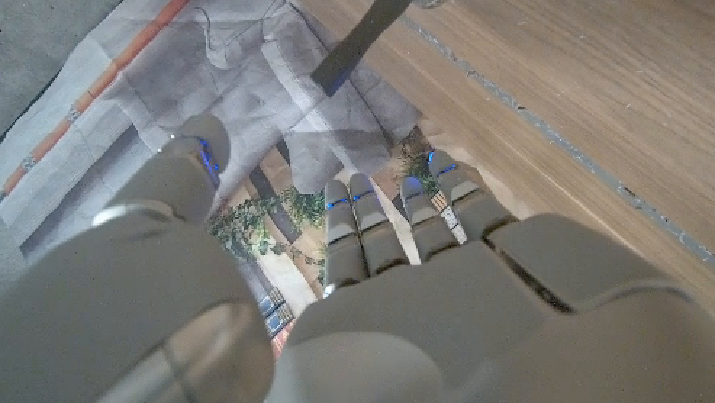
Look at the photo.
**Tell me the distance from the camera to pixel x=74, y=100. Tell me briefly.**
The photo places pixel x=74, y=100 at a depth of 0.837 m.

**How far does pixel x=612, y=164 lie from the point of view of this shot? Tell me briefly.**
From the lens, pixel x=612, y=164 is about 0.244 m away.

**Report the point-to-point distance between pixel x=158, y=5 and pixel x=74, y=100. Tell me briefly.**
Between pixel x=158, y=5 and pixel x=74, y=100, the distance is 0.293 m.

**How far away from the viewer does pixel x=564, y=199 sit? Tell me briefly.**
The photo places pixel x=564, y=199 at a depth of 0.371 m.

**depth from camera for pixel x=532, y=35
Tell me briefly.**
The distance from the camera to pixel x=532, y=35 is 0.205 m.

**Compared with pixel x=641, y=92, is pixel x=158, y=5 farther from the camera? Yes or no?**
yes

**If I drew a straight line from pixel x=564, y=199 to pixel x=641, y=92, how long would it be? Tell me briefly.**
Straight-line distance, pixel x=564, y=199 to pixel x=641, y=92: 0.226 m.

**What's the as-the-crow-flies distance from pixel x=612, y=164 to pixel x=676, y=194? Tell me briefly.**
distance from pixel x=612, y=164 to pixel x=676, y=194 is roughly 0.045 m

